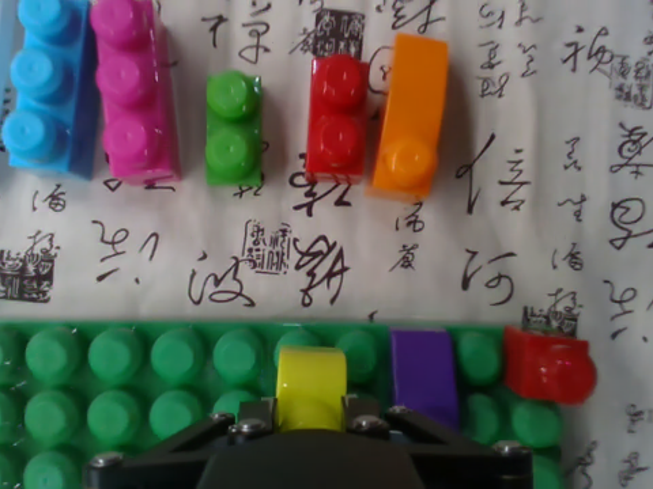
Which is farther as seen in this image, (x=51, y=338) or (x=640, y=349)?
(x=640, y=349)

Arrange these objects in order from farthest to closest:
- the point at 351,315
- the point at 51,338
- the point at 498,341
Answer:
the point at 351,315 > the point at 498,341 > the point at 51,338

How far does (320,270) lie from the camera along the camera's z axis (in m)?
0.362

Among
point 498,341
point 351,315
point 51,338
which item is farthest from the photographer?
point 351,315

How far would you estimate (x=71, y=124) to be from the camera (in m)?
0.323

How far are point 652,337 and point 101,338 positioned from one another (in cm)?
31.6

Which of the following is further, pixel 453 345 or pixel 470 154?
pixel 470 154

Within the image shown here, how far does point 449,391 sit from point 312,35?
0.221 meters

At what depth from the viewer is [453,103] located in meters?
0.374

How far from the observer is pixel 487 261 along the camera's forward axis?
14.52 inches

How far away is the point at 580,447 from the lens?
1.196 ft

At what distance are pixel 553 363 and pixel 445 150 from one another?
0.141 metres

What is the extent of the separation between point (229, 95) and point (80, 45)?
0.268 feet

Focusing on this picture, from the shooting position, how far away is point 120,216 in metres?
0.357

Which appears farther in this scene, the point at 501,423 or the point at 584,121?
the point at 584,121

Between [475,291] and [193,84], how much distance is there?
208mm

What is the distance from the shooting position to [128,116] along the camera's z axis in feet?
1.006

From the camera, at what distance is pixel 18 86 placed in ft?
1.003

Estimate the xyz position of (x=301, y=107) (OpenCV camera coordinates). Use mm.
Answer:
(-15, -82, 368)

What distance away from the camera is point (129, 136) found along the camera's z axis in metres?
0.305

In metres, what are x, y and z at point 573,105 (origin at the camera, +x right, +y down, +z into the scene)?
(0.151, -0.085, 0.378)

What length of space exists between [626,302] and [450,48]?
0.611 ft

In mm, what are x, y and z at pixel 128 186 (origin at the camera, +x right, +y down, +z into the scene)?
(-116, -34, 358)
